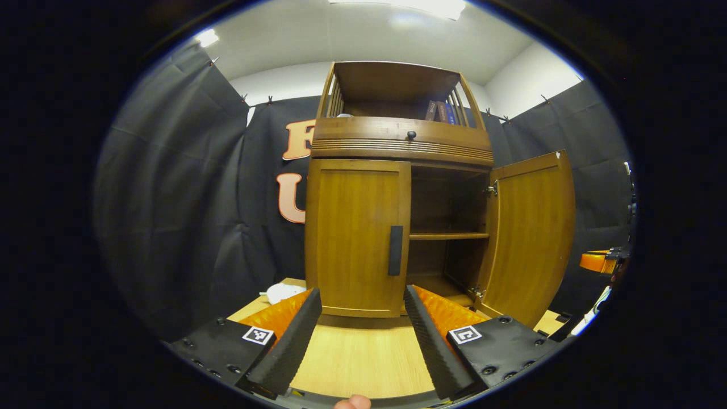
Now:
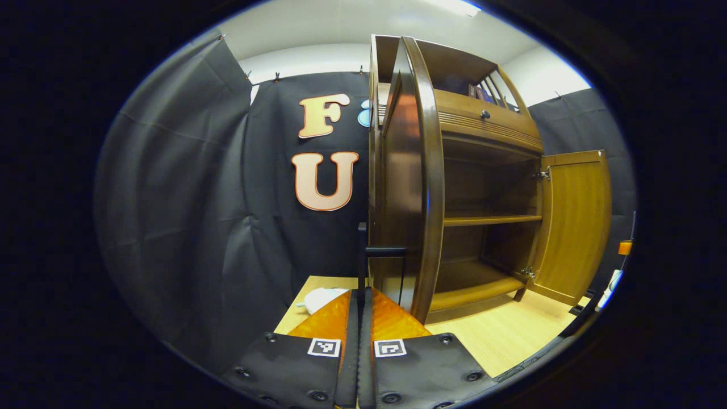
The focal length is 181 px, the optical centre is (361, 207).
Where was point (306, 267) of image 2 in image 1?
[287, 271]
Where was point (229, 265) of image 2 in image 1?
[220, 261]
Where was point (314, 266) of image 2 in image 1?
[293, 270]
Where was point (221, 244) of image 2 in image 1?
[215, 244]
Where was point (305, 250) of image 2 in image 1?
[284, 255]
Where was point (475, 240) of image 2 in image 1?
[436, 255]
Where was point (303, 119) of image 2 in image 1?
[287, 142]
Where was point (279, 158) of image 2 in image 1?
[268, 176]
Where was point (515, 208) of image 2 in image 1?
[469, 225]
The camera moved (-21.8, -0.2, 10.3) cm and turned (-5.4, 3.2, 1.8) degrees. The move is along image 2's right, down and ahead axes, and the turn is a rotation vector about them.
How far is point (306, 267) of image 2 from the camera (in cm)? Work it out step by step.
Same point in image 1: (287, 271)
Lens distortion: too large to triangulate
Depth ≈ 91.1 cm
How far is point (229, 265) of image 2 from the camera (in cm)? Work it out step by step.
Same point in image 1: (220, 261)
Lens distortion: too large to triangulate
Depth ≈ 64.6 cm
